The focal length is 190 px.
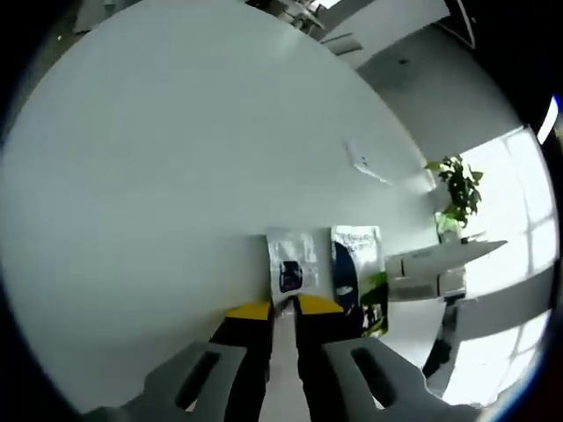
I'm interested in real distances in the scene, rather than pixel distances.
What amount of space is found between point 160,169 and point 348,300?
199 millimetres

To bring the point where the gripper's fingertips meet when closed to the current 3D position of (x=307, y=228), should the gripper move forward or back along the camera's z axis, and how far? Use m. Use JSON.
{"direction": "forward", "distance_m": 0.052}

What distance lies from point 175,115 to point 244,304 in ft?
0.518

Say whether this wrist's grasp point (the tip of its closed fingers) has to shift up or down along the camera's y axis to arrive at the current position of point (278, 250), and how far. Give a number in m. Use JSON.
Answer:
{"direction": "up", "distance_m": 0.021}

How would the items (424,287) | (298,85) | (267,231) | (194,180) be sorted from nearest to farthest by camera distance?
(194,180)
(267,231)
(424,287)
(298,85)

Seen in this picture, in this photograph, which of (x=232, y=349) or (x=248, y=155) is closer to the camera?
(x=232, y=349)

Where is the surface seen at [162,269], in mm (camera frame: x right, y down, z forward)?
(-72, 34, 88)

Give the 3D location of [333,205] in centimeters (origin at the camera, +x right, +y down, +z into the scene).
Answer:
(5.9, -0.7, 22.0)

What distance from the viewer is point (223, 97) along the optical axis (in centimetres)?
16.6

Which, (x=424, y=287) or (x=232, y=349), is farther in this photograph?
(x=424, y=287)

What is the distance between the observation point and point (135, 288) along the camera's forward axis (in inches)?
2.88

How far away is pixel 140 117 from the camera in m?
0.100

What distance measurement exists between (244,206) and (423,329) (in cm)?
64.1

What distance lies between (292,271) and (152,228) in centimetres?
10.4

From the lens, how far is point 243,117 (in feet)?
0.573

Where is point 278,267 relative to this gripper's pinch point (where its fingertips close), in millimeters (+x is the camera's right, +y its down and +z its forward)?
(-2, -9, 7)

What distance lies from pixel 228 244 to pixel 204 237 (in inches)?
0.68

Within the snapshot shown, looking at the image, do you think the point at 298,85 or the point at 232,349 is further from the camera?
the point at 298,85

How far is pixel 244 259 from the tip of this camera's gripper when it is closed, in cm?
3.1

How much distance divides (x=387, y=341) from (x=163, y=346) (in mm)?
308

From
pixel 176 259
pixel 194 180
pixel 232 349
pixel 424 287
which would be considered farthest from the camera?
pixel 424 287

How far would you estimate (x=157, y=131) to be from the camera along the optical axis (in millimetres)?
110

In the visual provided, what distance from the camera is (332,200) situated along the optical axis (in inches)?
8.80

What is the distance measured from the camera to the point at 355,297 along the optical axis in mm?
172

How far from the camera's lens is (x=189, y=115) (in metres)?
0.133

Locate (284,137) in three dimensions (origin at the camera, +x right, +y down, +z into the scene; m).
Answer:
(0.000, -0.086, 0.207)

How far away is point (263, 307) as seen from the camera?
0.336ft
